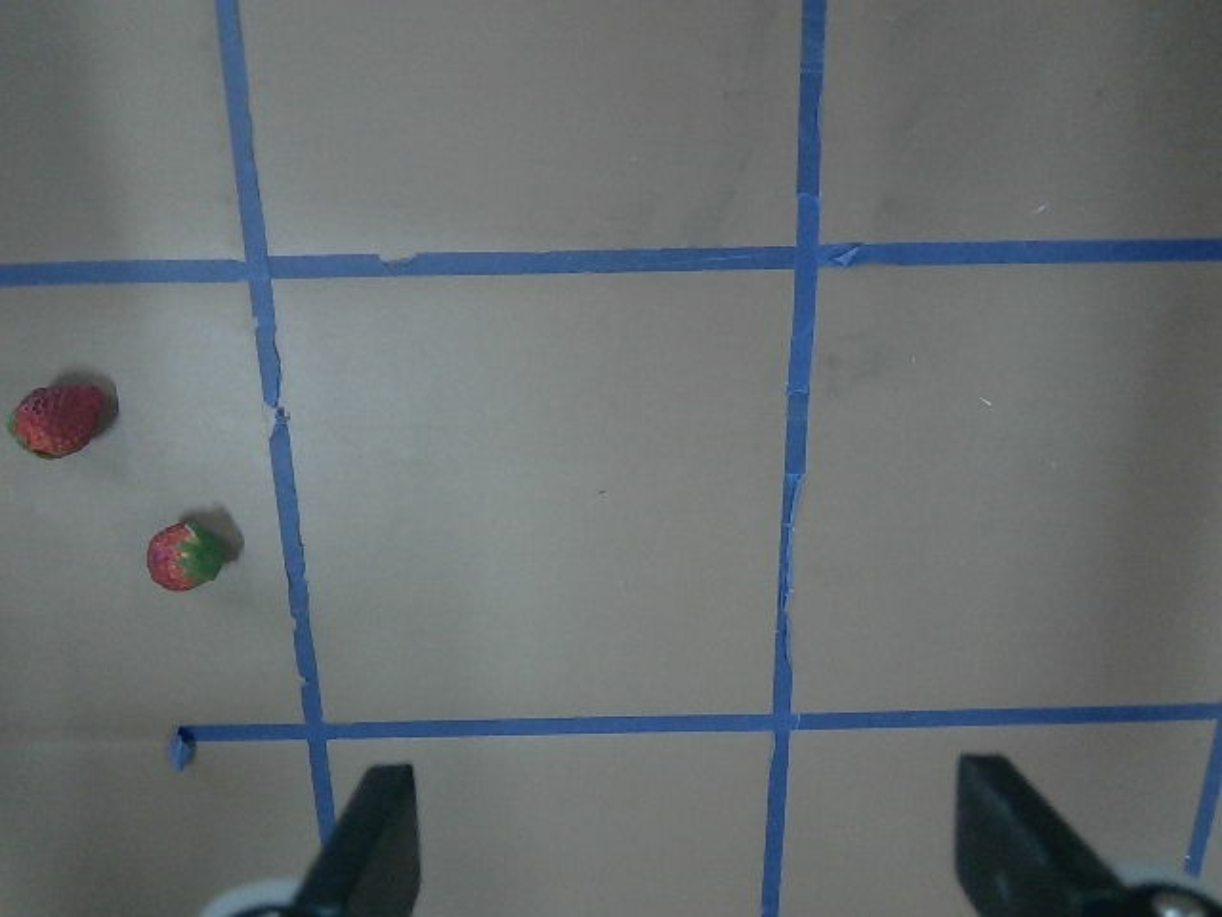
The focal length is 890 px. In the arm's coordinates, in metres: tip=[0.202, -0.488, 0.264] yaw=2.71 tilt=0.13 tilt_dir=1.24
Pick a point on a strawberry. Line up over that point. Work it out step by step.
Strawberry: at (52, 421)
Spot straight below the gripper: (637, 456)
Error right in the image: about -0.254 m
Error up in the image: about 0.028 m
Image right, in the arm's axes = (cos(yaw), sin(yaw)) = (cos(2.71), sin(2.71)) = (-0.908, 0.418)
Image up, in the arm's axes = (-sin(yaw), cos(yaw)) = (-0.418, -0.908)
Move = error right * image right + error up * image up = -0.254 * (-0.908, 0.418) + 0.028 * (-0.418, -0.908) = (0.219, -0.132) m
Target = tip + move = (0.202, -0.488) + (0.219, -0.132) = (0.421, -0.620) m
Length of the move = sqrt(0.219^2 + (-0.132)^2) = 0.256 m
Lined up already (within 0.02 m)? 0.256 >= 0.02, so no
